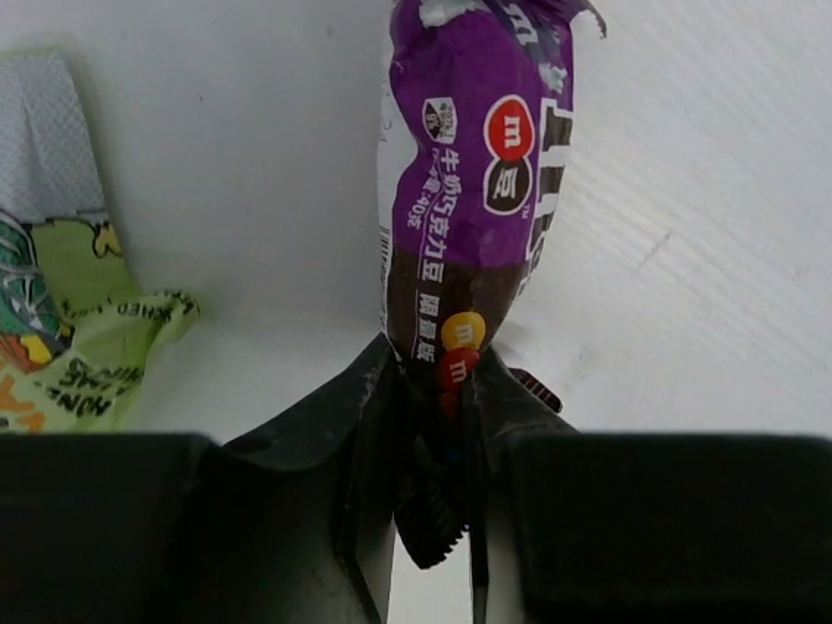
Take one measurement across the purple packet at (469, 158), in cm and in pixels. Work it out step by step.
Real size ≈ 3.5 cm
Edges: (380, 154), (563, 164)
Size in pixels = √((563 − 380)² + (164 − 154)²) = 183 px
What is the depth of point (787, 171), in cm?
15.6
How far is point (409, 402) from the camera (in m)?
0.12
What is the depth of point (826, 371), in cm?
18.0
